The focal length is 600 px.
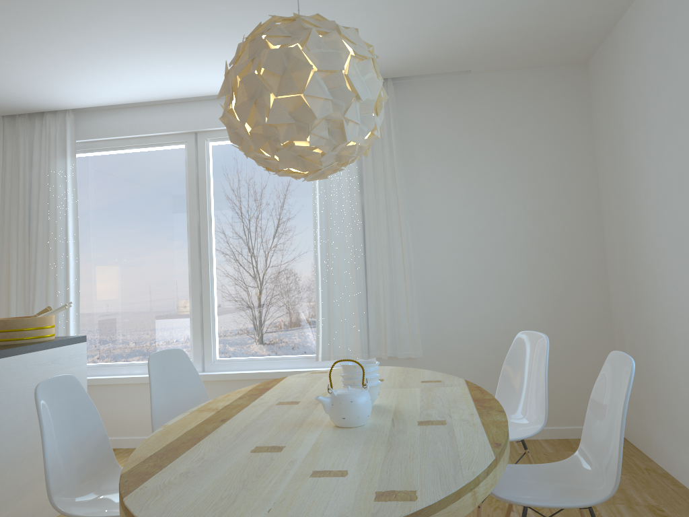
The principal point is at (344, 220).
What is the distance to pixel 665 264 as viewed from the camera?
3.25 metres

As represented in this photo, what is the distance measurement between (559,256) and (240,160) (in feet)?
8.40

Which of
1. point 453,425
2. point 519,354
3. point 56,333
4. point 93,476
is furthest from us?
point 56,333

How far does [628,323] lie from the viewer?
3905mm

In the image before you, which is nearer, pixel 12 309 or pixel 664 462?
pixel 664 462

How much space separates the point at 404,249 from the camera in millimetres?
4399

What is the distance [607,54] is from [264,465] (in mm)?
3554

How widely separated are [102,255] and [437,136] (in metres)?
2.87

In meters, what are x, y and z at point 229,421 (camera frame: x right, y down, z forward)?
(-0.41, 0.71, 2.10)

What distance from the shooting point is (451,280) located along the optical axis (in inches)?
174

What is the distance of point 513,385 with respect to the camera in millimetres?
2953

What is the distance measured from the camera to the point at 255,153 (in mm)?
2153

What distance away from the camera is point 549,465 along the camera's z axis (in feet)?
7.27

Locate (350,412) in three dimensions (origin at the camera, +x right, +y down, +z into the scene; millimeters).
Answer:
(20, 609, 1890)

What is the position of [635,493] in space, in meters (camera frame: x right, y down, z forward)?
(1.53, 1.43, 3.13)

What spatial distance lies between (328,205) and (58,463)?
8.96 feet

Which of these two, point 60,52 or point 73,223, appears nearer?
point 60,52

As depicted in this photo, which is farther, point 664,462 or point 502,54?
point 502,54

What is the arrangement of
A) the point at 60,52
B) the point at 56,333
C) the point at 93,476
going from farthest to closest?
the point at 56,333
the point at 60,52
the point at 93,476

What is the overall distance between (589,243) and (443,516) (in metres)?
3.46

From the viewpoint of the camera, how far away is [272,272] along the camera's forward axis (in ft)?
15.4

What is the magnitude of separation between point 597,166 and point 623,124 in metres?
0.63

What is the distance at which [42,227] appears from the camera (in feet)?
15.7
